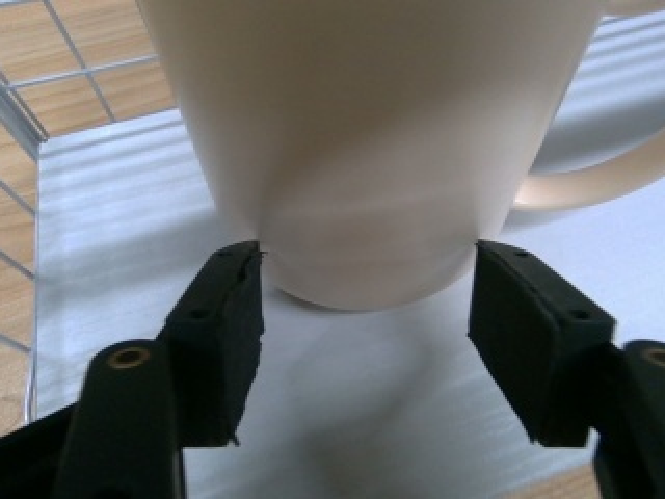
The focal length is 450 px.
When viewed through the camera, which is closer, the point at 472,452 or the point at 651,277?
the point at 472,452

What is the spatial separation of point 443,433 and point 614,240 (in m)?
0.079

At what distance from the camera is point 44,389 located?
11.8 cm

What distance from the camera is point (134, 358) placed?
0.198 feet

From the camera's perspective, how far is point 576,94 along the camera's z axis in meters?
0.165

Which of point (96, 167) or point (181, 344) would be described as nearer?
point (181, 344)

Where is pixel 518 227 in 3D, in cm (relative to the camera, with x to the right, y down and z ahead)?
(5.7, -0.7, 13.8)

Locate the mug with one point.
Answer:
(373,134)

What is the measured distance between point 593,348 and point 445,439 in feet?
0.187

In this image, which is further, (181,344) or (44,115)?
(44,115)

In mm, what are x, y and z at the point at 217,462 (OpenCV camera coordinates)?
(-28, 52, 108)

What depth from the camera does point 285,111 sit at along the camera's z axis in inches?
2.47

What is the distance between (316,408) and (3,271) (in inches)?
4.75

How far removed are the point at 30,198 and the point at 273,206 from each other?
13.4 cm

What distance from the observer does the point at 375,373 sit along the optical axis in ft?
0.387

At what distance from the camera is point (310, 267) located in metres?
0.097

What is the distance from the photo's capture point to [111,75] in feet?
0.651

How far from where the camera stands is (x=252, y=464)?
10.8 centimetres
